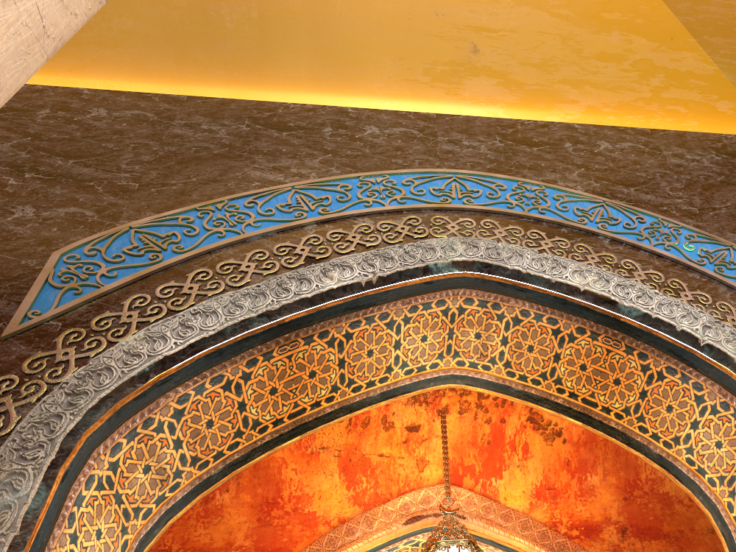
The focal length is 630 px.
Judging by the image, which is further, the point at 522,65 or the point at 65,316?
the point at 522,65

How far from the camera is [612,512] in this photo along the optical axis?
235 inches

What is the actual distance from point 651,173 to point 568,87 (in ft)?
4.08

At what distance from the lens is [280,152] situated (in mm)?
5143

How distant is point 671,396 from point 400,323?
6.08ft

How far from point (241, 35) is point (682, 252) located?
13.2 ft

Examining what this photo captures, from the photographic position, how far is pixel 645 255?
4163 millimetres

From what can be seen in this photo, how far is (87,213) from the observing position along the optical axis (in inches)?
177

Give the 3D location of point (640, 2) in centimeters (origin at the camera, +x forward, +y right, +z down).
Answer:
(543, 237, -247)

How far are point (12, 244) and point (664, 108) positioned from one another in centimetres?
525

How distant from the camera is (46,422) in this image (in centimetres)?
309

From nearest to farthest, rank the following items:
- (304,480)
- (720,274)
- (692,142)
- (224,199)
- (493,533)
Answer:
(720,274)
(224,199)
(692,142)
(493,533)
(304,480)

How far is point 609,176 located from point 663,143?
95 centimetres

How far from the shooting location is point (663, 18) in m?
5.46

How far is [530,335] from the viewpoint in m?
4.17

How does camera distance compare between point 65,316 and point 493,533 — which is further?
point 493,533

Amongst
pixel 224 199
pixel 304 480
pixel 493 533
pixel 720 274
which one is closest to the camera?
pixel 720 274

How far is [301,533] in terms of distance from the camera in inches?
239

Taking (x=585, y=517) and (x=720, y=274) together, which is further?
(x=585, y=517)

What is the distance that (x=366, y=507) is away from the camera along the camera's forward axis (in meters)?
6.16

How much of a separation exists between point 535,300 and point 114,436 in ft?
7.95

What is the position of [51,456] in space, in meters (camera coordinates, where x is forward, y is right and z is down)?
(2.97, -1.28, 0.77)

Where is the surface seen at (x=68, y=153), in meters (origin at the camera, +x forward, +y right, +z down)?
(5.05, -2.03, -0.83)
